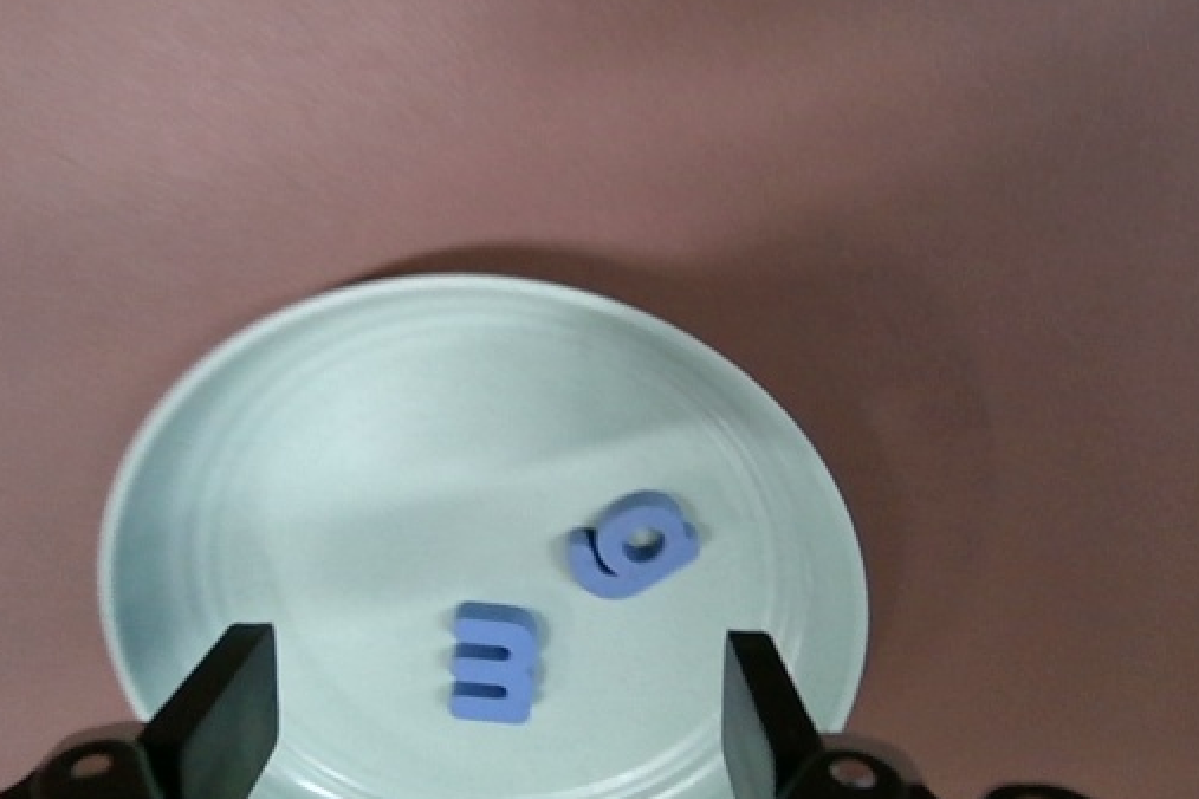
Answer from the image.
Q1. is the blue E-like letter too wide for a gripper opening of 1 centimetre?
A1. yes

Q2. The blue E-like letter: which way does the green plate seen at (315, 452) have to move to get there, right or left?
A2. right

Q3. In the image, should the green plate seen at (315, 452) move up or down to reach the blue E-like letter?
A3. down

